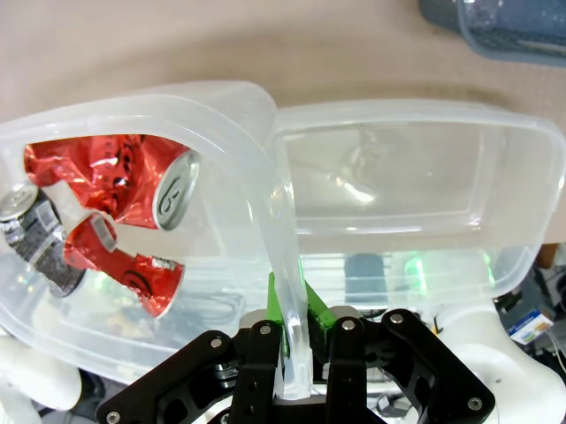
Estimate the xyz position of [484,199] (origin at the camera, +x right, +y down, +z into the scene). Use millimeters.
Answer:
(249, -24, 345)

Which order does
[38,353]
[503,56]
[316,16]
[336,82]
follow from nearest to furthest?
[503,56] < [316,16] < [336,82] < [38,353]

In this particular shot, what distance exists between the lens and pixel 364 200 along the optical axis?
1.209ft

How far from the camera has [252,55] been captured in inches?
11.09

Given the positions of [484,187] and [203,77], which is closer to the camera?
[203,77]

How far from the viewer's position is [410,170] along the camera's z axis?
13.32 inches

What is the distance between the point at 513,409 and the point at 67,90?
69.8 cm

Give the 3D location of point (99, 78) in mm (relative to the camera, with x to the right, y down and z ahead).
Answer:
(-212, -162, 303)

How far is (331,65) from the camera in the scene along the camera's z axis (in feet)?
0.922

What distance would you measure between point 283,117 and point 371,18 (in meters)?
0.135

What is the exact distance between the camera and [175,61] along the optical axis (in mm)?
290

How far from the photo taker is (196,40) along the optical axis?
0.903ft

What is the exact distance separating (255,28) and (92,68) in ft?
0.644

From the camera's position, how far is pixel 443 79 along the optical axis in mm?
271

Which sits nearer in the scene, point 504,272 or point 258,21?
point 258,21

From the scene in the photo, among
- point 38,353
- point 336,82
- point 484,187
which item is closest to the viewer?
point 336,82

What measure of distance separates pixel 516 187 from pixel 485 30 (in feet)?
0.628

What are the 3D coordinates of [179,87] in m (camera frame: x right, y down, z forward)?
(-0.108, -0.135, 0.302)

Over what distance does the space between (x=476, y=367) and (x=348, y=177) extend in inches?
13.20

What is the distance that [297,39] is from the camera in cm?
26.8

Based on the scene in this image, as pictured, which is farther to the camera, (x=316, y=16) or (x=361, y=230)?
(x=361, y=230)

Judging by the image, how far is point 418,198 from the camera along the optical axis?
14.09 inches

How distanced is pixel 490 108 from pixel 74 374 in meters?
0.796
